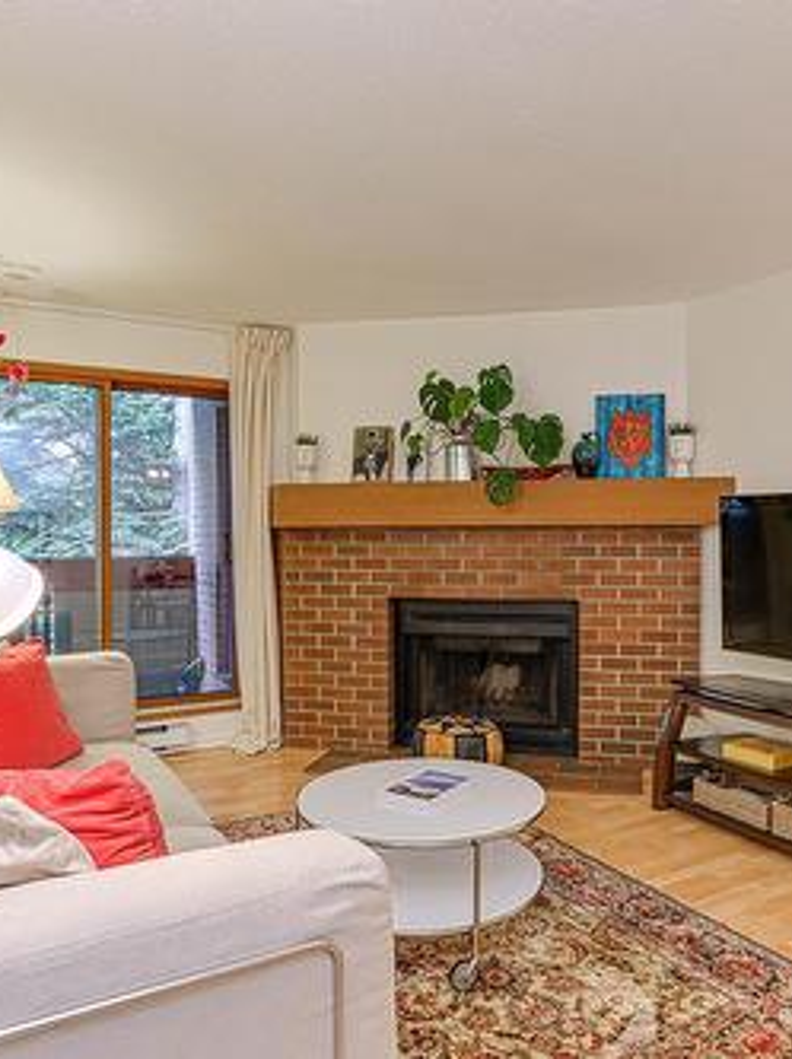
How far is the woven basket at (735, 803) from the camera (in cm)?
326.9
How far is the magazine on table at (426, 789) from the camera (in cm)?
256.8
